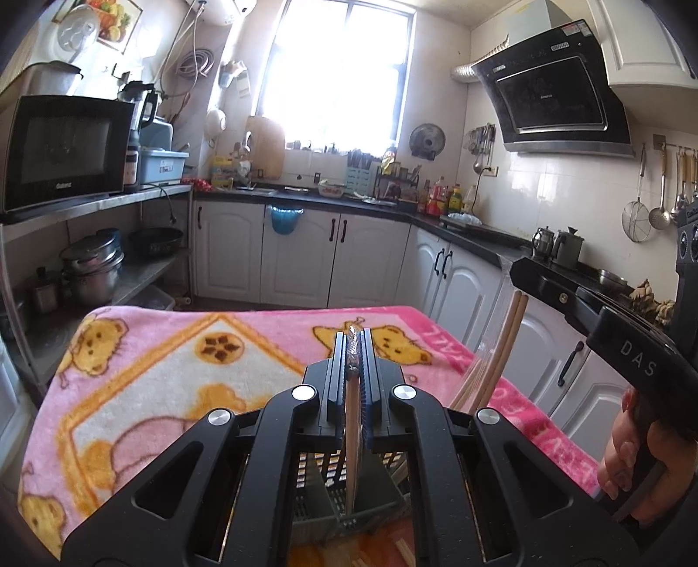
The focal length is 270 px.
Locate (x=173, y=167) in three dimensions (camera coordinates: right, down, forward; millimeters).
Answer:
(-870, -552, 1049)

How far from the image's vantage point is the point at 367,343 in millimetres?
110

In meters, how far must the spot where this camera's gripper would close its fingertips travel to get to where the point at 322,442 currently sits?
0.065

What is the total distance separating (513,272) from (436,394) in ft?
1.063

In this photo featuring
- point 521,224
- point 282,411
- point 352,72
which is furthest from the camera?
point 352,72

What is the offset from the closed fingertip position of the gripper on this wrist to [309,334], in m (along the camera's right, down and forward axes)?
(-0.076, 0.075, 0.383)

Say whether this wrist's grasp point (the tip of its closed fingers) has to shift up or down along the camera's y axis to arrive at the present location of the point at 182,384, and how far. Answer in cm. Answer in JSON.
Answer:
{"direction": "down", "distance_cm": 12.0}

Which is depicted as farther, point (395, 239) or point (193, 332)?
point (395, 239)

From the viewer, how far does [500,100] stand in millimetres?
1124

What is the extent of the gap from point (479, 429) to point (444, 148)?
2241 millimetres

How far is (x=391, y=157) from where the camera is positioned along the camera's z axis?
1815 mm

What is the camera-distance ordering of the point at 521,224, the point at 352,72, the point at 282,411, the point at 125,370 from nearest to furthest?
the point at 282,411, the point at 125,370, the point at 521,224, the point at 352,72

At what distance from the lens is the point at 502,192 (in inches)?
57.35

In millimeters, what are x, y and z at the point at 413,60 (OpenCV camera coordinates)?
(540, -1796, 1637)

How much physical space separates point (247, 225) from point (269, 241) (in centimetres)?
15.6

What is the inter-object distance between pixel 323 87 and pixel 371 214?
47.78 inches

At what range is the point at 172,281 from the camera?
1343 mm

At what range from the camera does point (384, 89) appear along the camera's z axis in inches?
70.50

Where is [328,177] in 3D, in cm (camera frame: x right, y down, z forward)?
(-14.4, -74.0, 187.8)

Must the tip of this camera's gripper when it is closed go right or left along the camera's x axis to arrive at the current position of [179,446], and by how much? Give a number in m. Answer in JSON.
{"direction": "left", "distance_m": 0.045}

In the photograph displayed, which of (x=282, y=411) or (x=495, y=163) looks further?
(x=495, y=163)

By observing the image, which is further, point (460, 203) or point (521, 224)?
point (460, 203)

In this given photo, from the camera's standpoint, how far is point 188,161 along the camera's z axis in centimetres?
139.1

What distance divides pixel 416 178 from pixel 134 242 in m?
1.884

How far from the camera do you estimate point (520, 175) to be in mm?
1290

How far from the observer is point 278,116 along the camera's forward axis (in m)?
1.743

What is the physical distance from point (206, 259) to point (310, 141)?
113.4 cm
